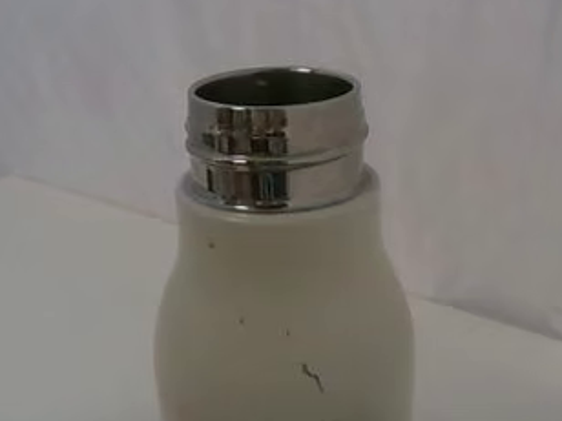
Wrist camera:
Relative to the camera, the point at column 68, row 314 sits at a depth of 0.55 meters.
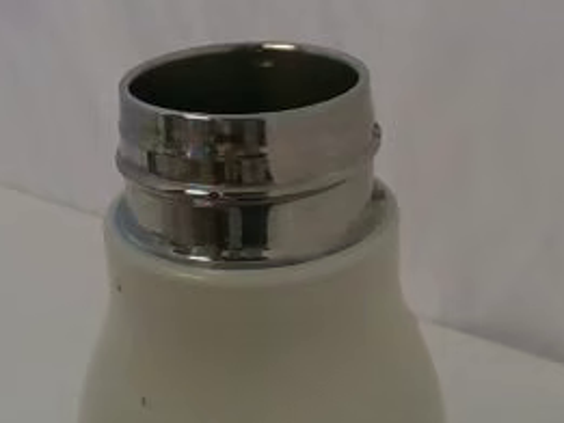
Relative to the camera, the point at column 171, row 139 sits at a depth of 0.12 meters.
